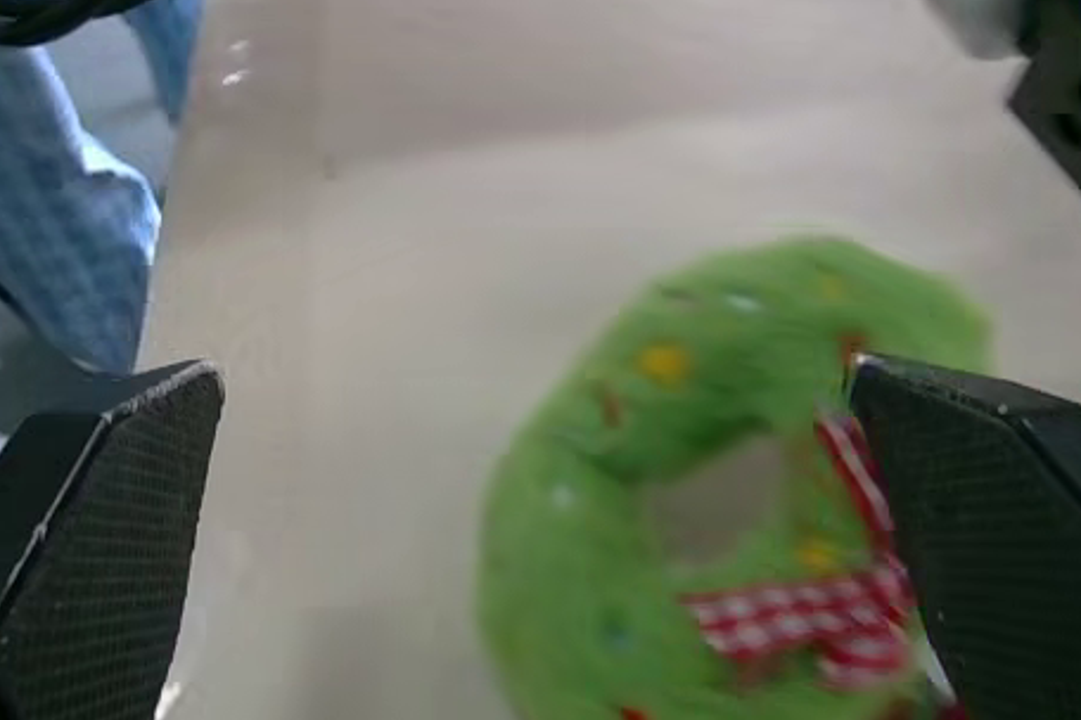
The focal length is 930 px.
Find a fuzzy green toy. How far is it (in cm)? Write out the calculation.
Pixel: (731, 351)
Edge pixels: (501, 461), (872, 554)
Span in the image = √((872 − 501)² + (554 − 461)²) = 382 px
Physical span ≈ 4.9 cm
Distance = focal length × physical span ÷ span in the image = 930 × 4.9 ÷ 382 = 11.9 cm
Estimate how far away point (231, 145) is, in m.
0.195
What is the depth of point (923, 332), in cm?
12.1
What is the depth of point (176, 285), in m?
0.172
